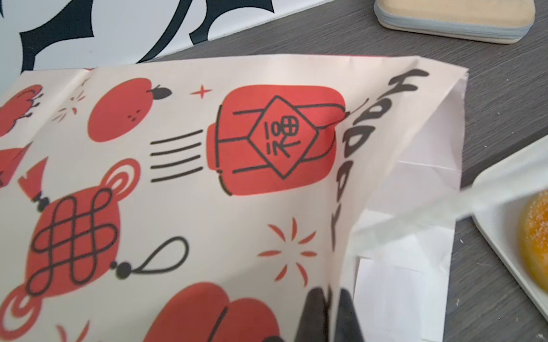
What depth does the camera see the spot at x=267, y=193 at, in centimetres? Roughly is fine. ~16 centimetres
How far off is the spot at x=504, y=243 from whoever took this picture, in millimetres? ~225 millimetres
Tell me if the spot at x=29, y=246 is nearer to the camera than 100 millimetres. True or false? False
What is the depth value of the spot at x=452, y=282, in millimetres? ~226 millimetres
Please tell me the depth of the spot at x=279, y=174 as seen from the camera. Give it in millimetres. ~158 millimetres
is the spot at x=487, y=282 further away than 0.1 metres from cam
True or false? True
